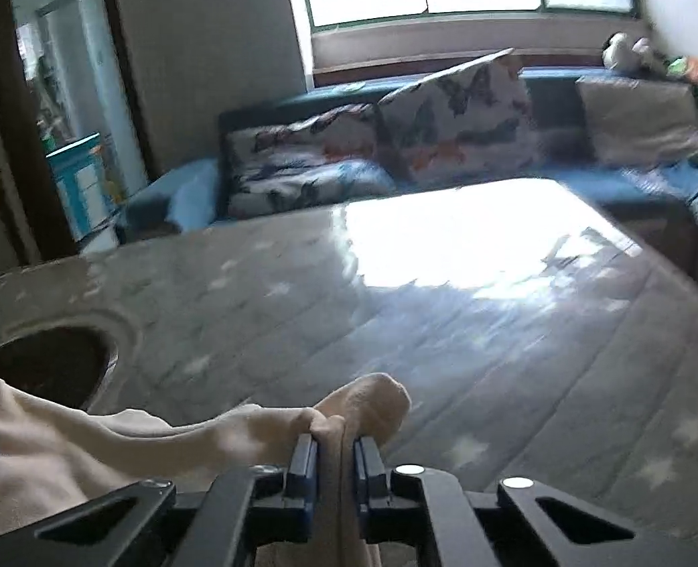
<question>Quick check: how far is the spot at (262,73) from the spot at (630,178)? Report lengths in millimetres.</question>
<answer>1542 mm</answer>
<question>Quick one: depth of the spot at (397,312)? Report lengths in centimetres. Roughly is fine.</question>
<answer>37 cm</answer>
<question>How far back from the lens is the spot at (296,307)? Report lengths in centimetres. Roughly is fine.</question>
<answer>41 cm</answer>
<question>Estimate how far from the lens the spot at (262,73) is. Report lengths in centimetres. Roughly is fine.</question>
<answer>201 cm</answer>
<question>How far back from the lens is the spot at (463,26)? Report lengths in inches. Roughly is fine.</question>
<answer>95 in</answer>
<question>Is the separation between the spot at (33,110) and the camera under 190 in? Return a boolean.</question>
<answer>True</answer>
